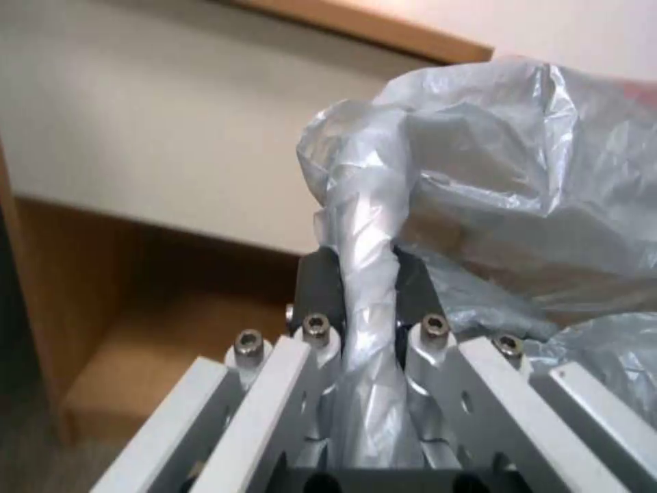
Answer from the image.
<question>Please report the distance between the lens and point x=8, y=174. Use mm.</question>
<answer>Depth: 278 mm.</answer>
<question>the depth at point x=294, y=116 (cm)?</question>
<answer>Depth: 25.9 cm.</answer>
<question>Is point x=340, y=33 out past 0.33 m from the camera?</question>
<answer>no</answer>
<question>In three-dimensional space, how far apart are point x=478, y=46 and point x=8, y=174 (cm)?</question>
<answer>Around 38.3 cm, point to point.</answer>
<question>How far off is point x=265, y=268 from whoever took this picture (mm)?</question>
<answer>About 644 mm from the camera.</answer>
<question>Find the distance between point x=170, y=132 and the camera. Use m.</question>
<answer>Its depth is about 0.264 m.</answer>
